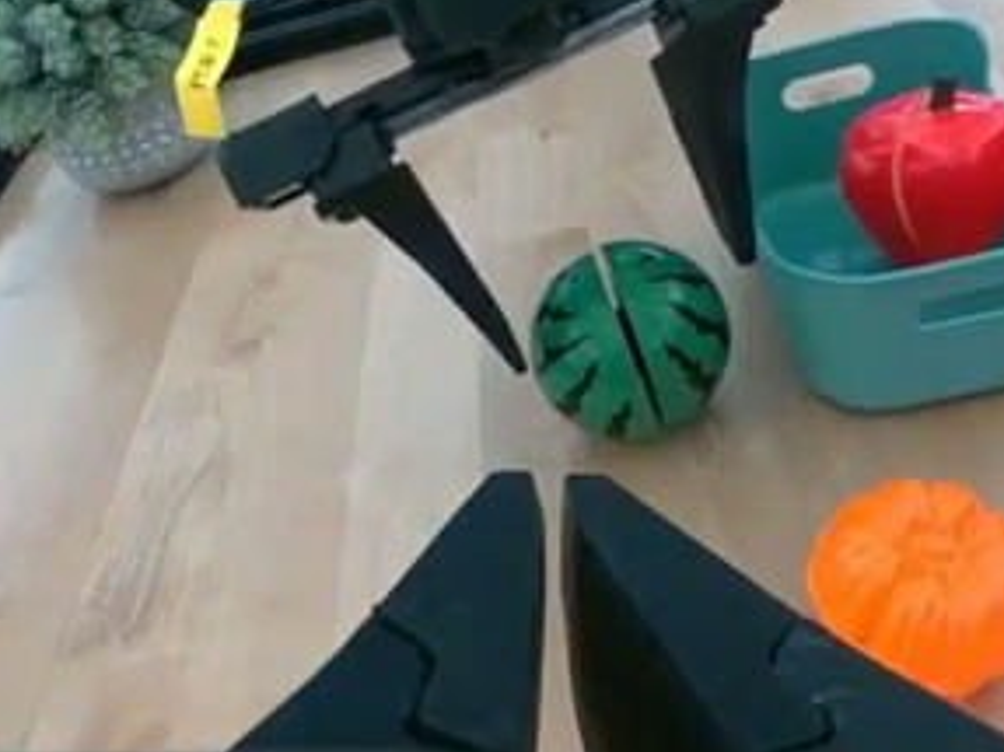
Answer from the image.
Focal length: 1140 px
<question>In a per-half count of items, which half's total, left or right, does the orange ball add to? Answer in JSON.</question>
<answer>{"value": "right"}</answer>
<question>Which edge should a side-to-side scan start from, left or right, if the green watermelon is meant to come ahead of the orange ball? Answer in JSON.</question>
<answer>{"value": "left"}</answer>
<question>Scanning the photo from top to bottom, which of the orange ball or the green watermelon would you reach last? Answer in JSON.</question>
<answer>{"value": "the orange ball"}</answer>
